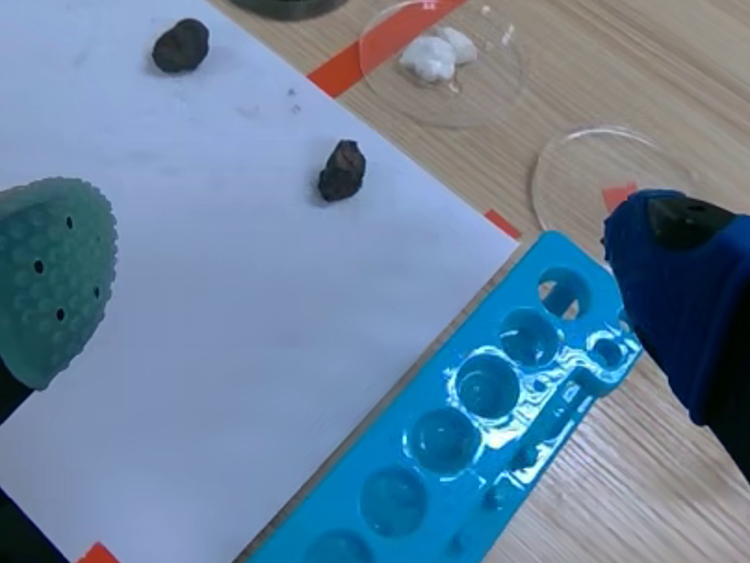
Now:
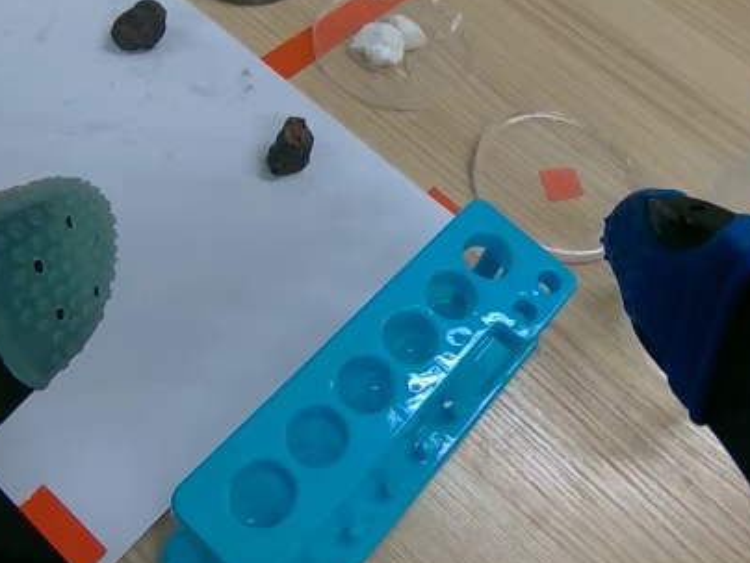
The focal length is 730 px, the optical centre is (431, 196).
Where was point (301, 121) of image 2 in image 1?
[353, 144]
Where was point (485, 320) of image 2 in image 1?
[566, 366]
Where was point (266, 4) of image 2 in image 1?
[310, 19]
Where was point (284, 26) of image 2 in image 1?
[330, 42]
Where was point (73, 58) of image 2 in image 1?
[114, 82]
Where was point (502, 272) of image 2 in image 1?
[578, 308]
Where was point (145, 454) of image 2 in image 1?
[202, 506]
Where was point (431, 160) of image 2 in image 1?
[488, 181]
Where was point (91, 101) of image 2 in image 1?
[134, 127]
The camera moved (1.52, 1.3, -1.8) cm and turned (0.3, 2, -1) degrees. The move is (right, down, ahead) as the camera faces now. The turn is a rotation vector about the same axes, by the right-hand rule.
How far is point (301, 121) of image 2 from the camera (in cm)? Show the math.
In image 1: (353, 144)
Lens distortion: small
Corrected for the turn = (353, 144) rotated by (-0.3, -2, 1) degrees = (328, 146)
Disparity in x = 328 - 301 = 27 px
Pixels from centre = 328 - 431 = -103 px
Depth = (focal length × move right - pixels from centre × move ahead) / disparity = (730 × 1.52 - (-103) × (-1.8)) / 27 = (1109.6 - 185.4) / 27 = 924.2 / 27 = 34.2 cm
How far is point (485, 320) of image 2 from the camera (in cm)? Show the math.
In image 1: (566, 366)
Lens distortion: small
Corrected for the turn = (566, 366) rotated by (-0.3, -2, 1) degrees = (537, 371)
Disparity in x = 537 - 485 = 52 px
Pixels from centre = 537 - 431 = 106 px
Depth = (focal length × move right - pixels from centre × move ahead) / disparity = (730 × 1.52 - 106 × (-1.8)) / 52 = (1109.6 - (-190.8)) / 52 = 1300.4 / 52 = 25.0 cm
